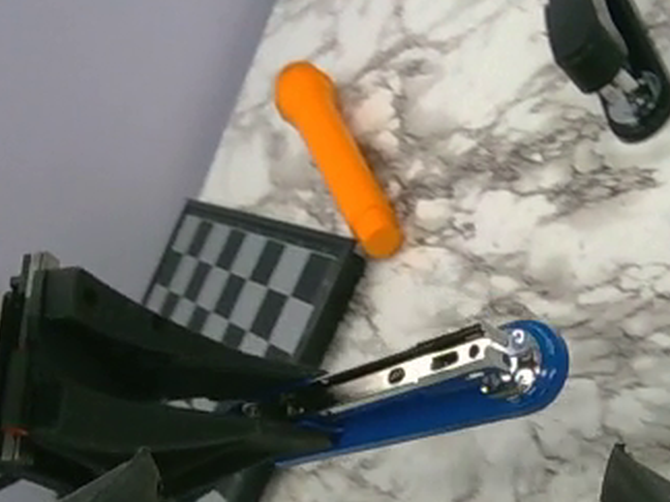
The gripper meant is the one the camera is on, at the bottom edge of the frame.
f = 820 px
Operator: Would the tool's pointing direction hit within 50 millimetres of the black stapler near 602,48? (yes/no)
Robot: no
